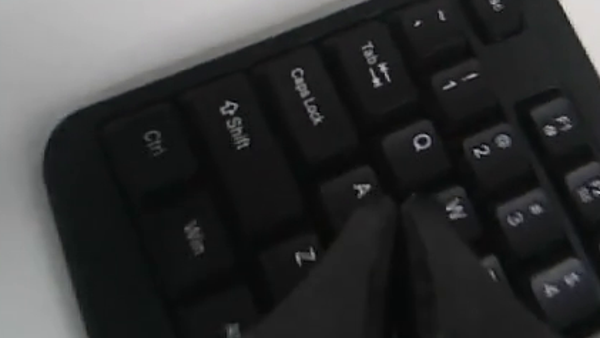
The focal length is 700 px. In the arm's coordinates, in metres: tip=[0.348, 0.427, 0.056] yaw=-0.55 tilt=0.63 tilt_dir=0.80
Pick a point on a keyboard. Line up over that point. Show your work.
Keyboard: pixel (204, 187)
Where the gripper would land: (348, 279)
Offset right in the picture ≈ -0.037 m
Offset up in the picture ≈ 0.021 m
Picture right, in the arm's axes = (cos(yaw), sin(yaw)) = (cos(-0.55), sin(-0.55)) = (0.853, -0.523)
Picture up, in the arm's axes = (-sin(yaw), cos(yaw)) = (0.523, 0.853)
Move = offset right × picture right + offset up × picture up = -0.037 × (0.853, -0.523) + 0.021 × (0.523, 0.853) = (-0.021, 0.037) m
Target = tip + move = (0.348, 0.427) + (-0.021, 0.037) = (0.327, 0.464) m
Distance to move = √((-0.021)² + 0.037²) = 0.043 m
Already lined up (within 0.02 m)? 0.043 ≥ 0.02, so no
